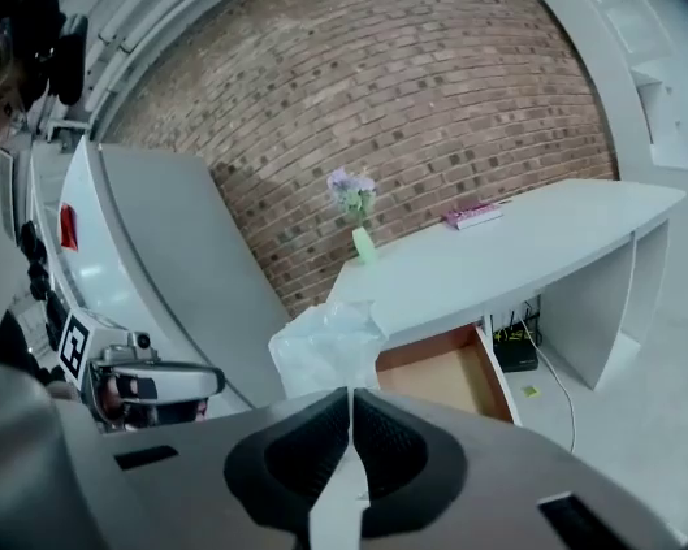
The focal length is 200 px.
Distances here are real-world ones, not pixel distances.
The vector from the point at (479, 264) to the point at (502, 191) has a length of 70 centimetres.
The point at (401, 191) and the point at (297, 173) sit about 47 centimetres from each other.
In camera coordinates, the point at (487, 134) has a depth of 66 centimetres.
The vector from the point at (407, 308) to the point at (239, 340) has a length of 60 centimetres.
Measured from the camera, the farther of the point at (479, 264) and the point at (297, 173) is the point at (297, 173).
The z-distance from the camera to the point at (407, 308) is 34 centimetres.
